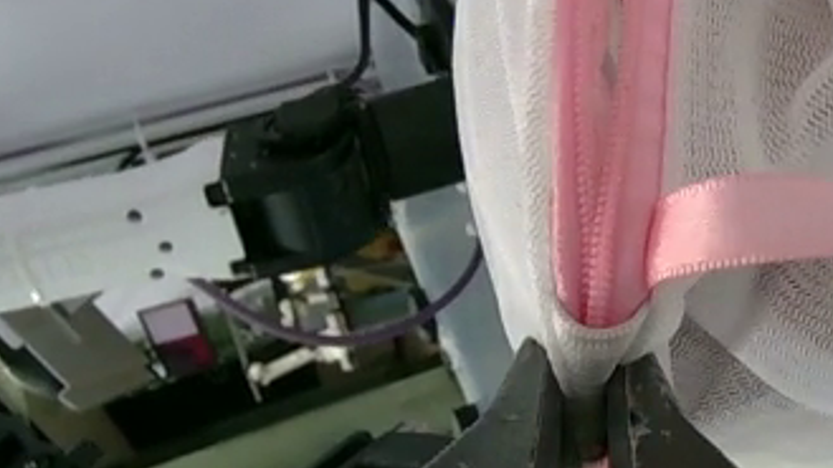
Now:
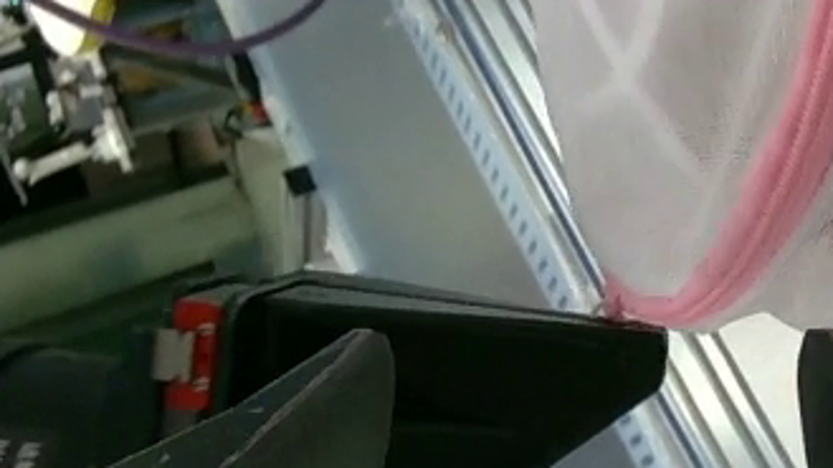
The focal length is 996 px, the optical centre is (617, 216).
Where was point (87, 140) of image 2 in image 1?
[311, 345]
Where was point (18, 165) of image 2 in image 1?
[254, 368]
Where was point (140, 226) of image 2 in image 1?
[362, 415]
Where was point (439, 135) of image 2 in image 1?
hidden
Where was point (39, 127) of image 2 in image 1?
[274, 331]
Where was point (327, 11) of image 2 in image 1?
[480, 278]
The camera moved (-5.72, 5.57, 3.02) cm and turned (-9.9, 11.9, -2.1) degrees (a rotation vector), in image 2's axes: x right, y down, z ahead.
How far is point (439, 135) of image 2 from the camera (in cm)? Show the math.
In image 1: hidden, so can't triangulate
Depth by eye ≈ 57.4 cm
